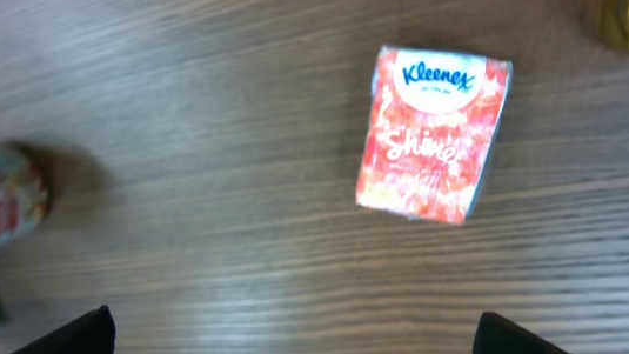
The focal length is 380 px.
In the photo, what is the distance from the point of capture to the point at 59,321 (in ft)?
0.927

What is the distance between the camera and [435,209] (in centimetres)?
17.9

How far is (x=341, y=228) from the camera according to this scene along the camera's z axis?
21.8 centimetres

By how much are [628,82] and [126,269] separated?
0.986 ft

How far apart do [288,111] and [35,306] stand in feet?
0.850

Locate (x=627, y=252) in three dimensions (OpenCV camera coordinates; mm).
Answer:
(153, 37, 192)

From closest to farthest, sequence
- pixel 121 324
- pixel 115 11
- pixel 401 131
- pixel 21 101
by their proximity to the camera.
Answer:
pixel 401 131, pixel 115 11, pixel 21 101, pixel 121 324

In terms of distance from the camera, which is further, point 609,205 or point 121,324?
point 121,324

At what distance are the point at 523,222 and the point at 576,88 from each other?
67 millimetres

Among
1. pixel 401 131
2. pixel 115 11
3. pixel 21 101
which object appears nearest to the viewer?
pixel 401 131

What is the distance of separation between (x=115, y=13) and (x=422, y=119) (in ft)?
0.590

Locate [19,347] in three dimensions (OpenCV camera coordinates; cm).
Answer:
(-24.8, 14.3, 29.9)

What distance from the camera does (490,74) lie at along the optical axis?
16.1cm

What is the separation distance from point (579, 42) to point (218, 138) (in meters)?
0.182

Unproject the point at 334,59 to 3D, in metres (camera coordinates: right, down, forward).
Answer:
(0.010, -0.060, 0.197)

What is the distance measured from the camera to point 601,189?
188mm

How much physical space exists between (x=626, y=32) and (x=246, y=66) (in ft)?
0.542

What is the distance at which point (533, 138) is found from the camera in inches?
7.40

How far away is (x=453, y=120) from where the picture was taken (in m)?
0.167

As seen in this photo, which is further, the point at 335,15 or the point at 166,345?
the point at 166,345

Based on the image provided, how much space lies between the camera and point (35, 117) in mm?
241

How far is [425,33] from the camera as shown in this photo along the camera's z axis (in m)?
0.186
